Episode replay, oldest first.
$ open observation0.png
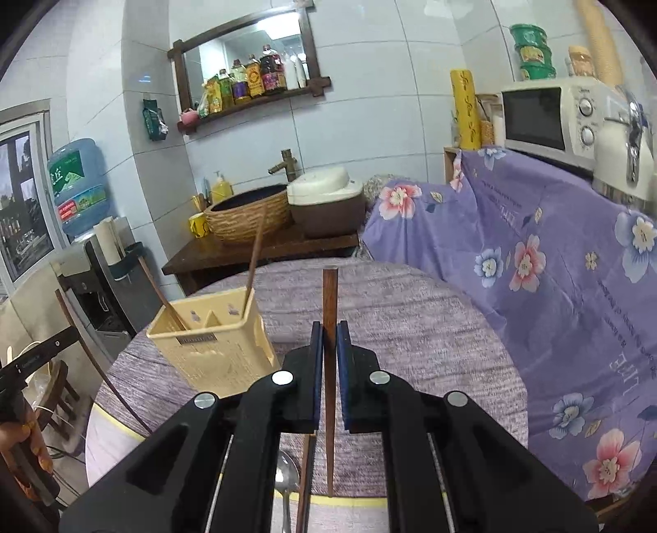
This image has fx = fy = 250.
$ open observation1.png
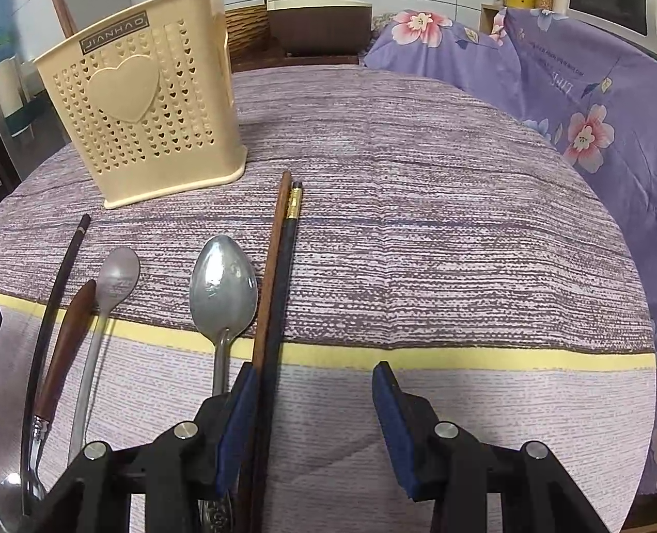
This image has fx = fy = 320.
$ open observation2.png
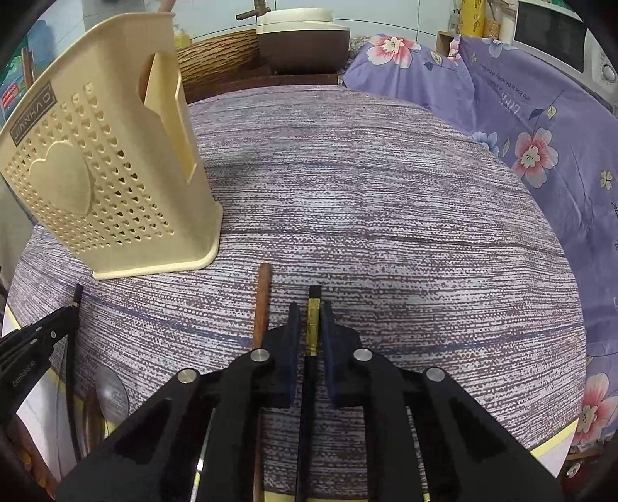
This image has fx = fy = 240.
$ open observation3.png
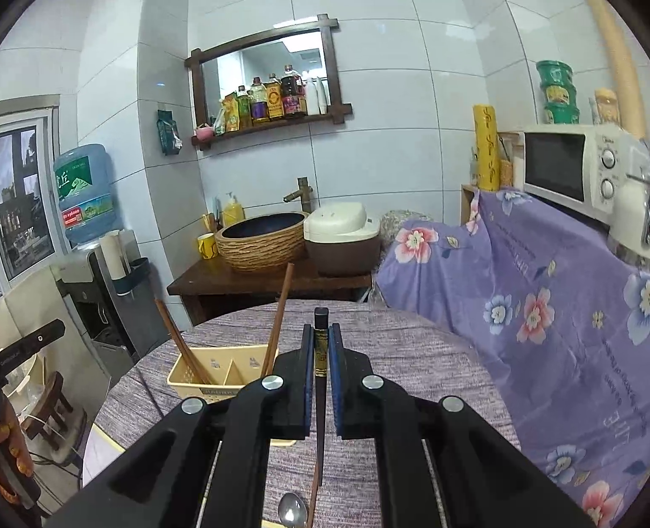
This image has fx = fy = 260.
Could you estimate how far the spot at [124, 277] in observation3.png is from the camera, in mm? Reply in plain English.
I'd say 754 millimeters.
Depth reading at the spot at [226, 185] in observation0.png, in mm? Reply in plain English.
Its depth is about 1144 millimeters.
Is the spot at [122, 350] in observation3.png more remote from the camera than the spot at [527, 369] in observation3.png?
Yes
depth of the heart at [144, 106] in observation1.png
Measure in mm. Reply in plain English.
174 millimeters or so.
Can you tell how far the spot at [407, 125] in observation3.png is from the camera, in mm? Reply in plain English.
That's 1021 millimeters.
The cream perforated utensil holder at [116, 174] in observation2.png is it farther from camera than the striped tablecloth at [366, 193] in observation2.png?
No
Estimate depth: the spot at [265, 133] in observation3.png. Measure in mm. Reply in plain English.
It's roughly 1091 millimeters from the lens.
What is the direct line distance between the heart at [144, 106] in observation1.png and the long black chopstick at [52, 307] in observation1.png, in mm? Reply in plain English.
That's roughly 153 millimeters.
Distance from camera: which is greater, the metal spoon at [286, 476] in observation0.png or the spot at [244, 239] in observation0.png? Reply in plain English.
the spot at [244, 239] in observation0.png
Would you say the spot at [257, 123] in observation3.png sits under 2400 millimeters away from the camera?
Yes
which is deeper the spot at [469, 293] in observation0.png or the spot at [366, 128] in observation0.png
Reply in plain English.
I think the spot at [366, 128] in observation0.png.
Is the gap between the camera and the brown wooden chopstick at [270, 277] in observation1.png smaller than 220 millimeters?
Yes
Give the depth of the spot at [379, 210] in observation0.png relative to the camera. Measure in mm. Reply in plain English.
775 millimeters from the camera.
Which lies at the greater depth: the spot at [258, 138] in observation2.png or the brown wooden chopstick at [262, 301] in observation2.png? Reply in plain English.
The spot at [258, 138] in observation2.png is the farther one.
